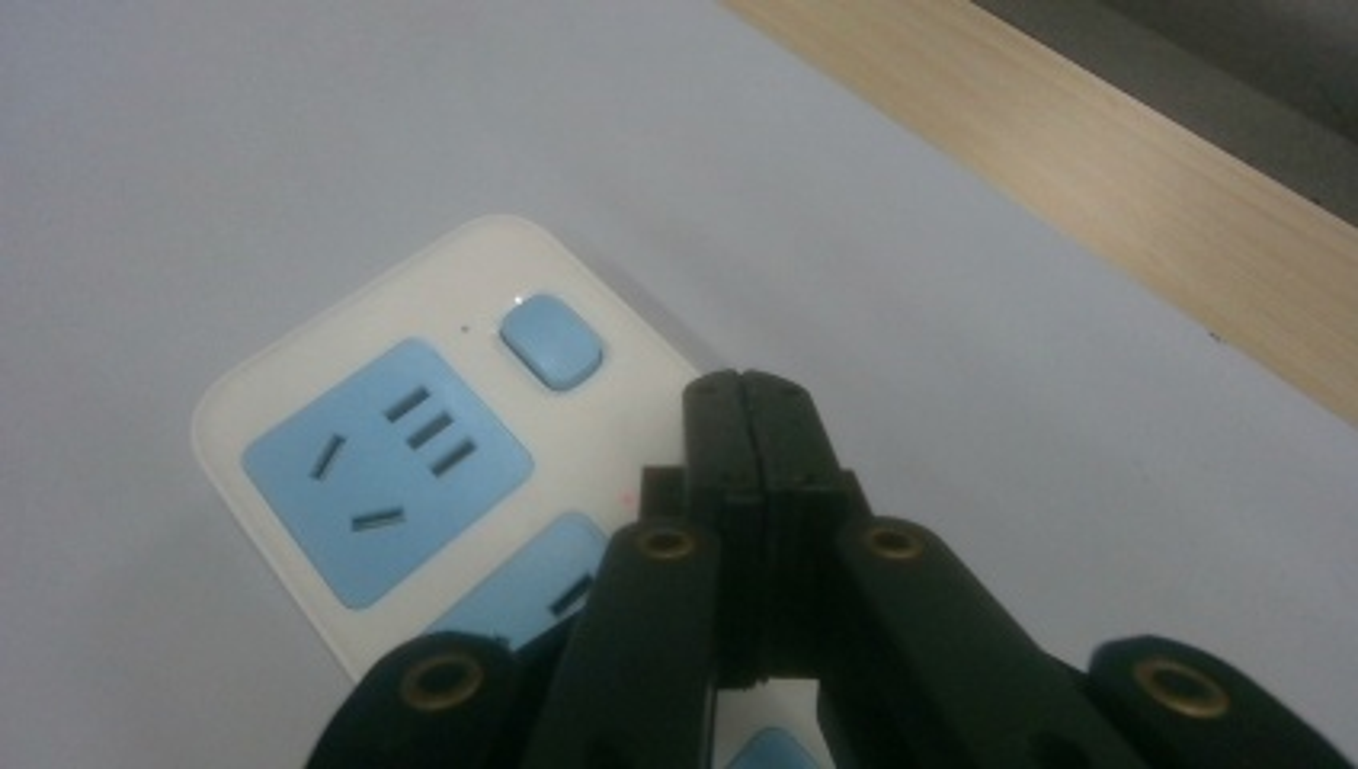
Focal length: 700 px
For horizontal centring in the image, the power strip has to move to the right.
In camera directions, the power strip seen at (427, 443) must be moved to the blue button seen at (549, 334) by 1.8 centimeters to the right, 1.8 centimeters up and 1.0 centimeters forward.
